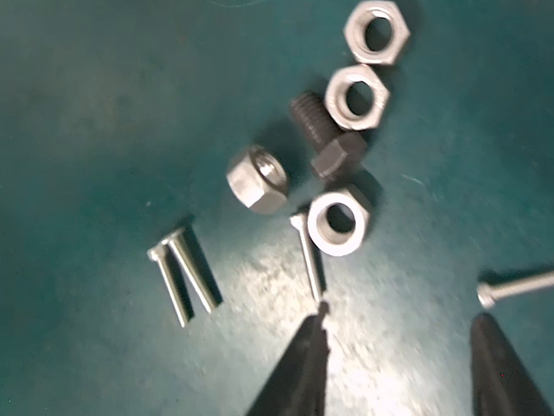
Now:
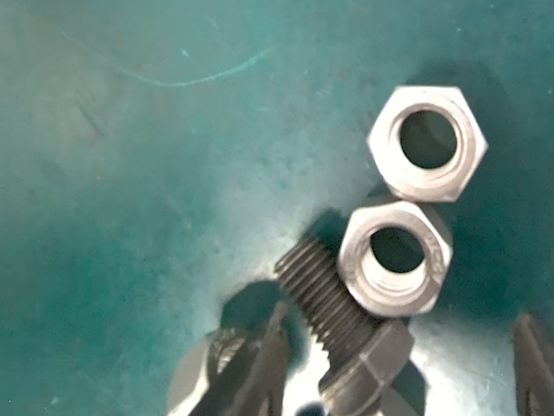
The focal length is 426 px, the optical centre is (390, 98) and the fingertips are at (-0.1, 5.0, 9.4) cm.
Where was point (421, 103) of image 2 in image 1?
[373, 10]
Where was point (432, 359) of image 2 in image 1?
[381, 171]
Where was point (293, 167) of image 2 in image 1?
[301, 55]
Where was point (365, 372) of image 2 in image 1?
[337, 147]
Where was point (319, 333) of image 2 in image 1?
[312, 138]
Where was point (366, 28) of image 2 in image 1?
out of view
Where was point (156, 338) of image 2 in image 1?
[213, 161]
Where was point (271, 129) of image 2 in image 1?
[289, 33]
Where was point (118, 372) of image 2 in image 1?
[189, 184]
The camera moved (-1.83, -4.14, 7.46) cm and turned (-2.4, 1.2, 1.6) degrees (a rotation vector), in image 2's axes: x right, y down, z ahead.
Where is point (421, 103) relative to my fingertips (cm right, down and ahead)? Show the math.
Match in image 1: (373, 10)
Lens distortion: small, but non-square pixels can throw off triangulation
Depth ≈ 9.4 cm
Right of the camera = (x − centre x) × depth / focal length = (421 − 390) × 9.4 / 426 = 0.7 cm
Down from the camera = (y − centre y) × depth / focal length = (103 − 98) × 9.4 / 426 = 0.1 cm
From the fingertips = (right, down, depth) − fingertips = (0.7, 0.1, 9.4) − (-0.1, 5.0, 9.4) = (0.8, -4.9, 0.0) cm
Between the fingers? no
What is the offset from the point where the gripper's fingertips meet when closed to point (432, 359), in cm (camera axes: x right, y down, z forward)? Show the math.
Match in image 1: (381, 171)
Lens distortion: small
Corrected for the turn = (381, 171) rotated by (2.4, -1.2, -1.6) degrees = (374, 153)
Shift in y = 153 − 359 = -206 px
Pixels from centre = 153 − 98 = 55 px
Depth = (focal length × move down − pixels from centre × move ahead) / shift = (426 × (-4.14) − 55 × 7.46) / (-206) = (-1763.64 − 410.3) / (-206) = -2173.94 / (-206) = 10.6 cm
Right of the camera ≈ 1.0 cm
Down from the camera ≈ 6.2 cm
From the fingertips = (right, down, depth) − fingertips = (1.0, 6.2, 10.6) − (-0.1, 5.0, 9.4) = (1.1, 1.2, 1.2) cm
Between the fingers? maybe
